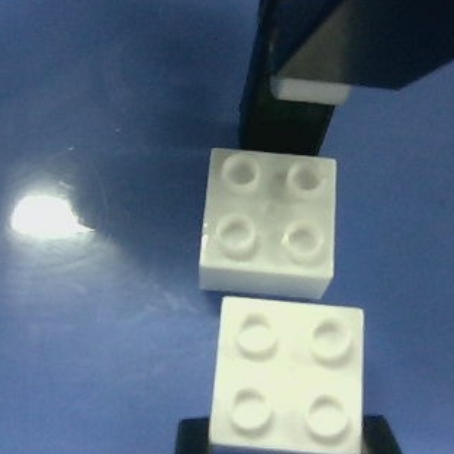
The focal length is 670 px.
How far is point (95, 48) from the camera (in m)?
0.20
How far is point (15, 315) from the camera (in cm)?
17.2
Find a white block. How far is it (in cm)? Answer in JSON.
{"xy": [289, 356], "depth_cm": 14.4}
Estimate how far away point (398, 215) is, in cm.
18.5
